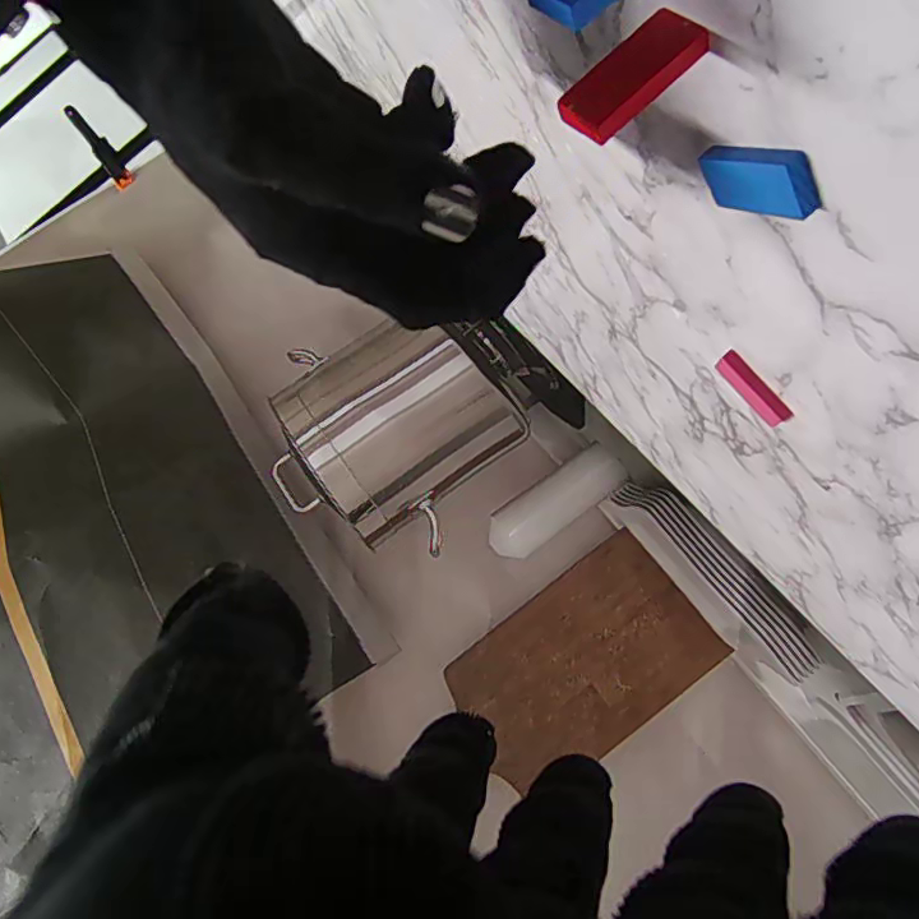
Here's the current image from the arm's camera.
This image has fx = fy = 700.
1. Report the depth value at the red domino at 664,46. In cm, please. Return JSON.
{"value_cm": 20.3}
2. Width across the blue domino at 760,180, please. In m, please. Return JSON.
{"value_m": 0.020}
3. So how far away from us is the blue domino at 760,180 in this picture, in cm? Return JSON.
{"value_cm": 21.9}
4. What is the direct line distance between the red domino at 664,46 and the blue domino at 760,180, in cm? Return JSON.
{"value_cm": 4.9}
